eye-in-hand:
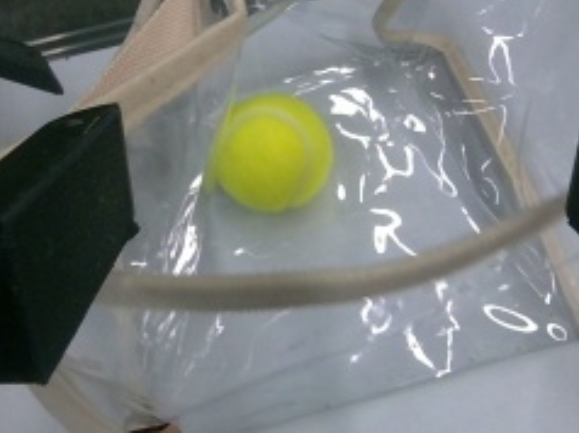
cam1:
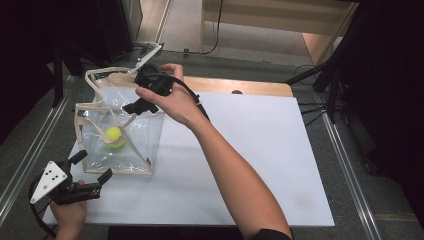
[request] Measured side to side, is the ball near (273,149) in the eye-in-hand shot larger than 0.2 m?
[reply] no
